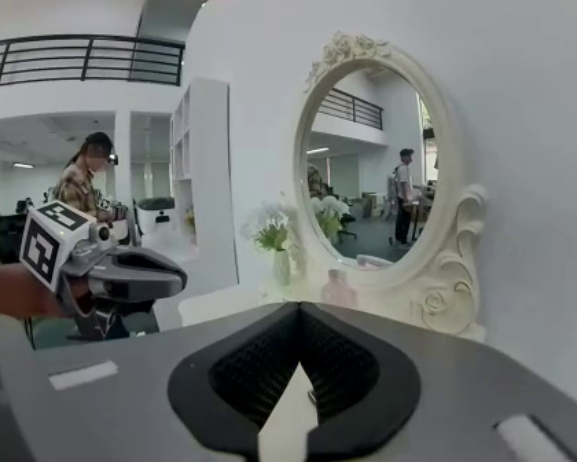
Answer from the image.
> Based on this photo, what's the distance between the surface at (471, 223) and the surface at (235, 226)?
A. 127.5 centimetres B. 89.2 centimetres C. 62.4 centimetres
A.
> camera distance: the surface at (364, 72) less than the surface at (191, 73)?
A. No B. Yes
B.
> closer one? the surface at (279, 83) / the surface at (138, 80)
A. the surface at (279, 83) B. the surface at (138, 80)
A.
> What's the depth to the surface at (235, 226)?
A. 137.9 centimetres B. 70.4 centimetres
A.
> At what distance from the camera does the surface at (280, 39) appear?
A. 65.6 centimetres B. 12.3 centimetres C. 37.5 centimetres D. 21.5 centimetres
A.
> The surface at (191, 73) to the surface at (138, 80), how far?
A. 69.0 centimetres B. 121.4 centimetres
B.
